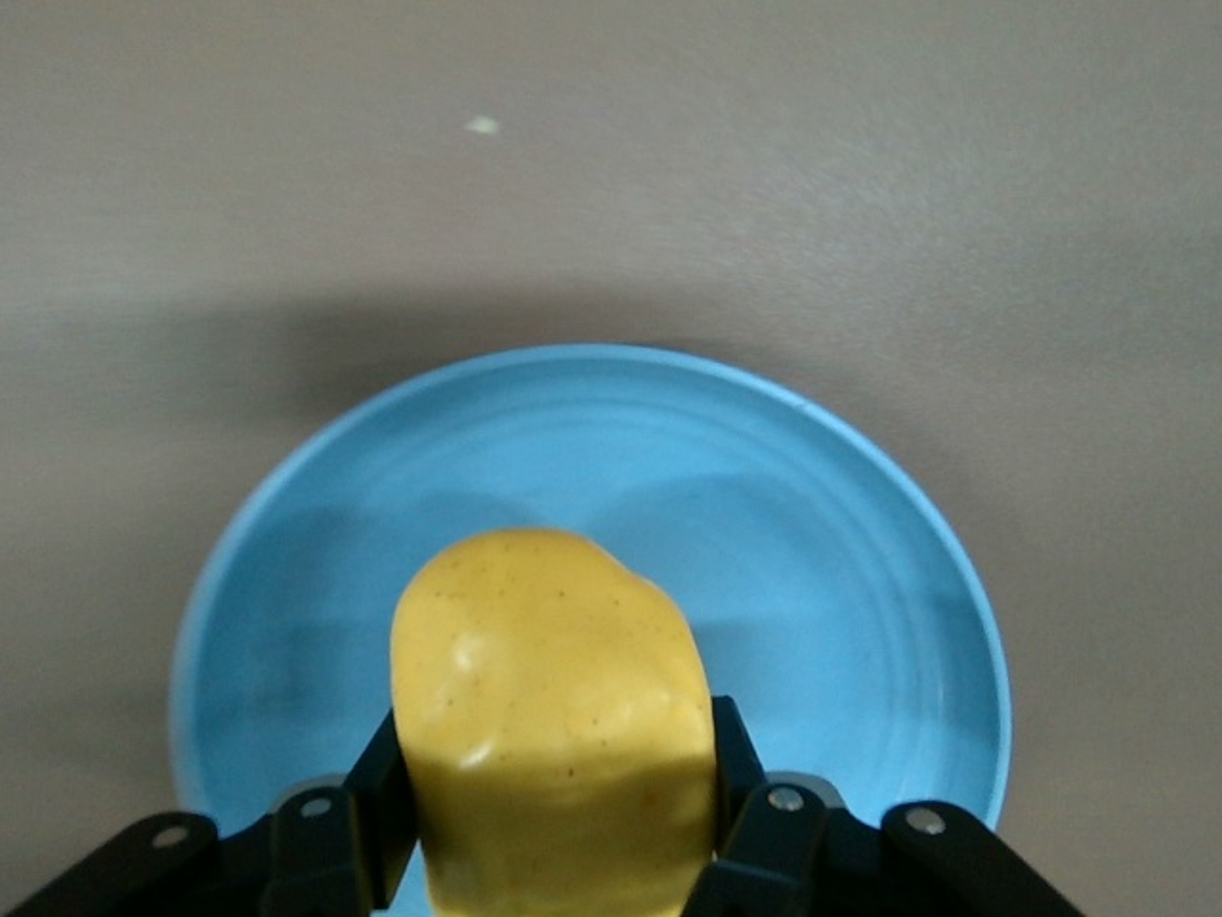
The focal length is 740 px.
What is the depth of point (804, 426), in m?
0.165
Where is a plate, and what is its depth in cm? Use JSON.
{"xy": [829, 593], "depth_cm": 18.2}
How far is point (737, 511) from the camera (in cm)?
17.8
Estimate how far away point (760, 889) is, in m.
0.087
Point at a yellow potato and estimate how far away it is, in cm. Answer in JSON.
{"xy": [548, 688], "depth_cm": 12.3}
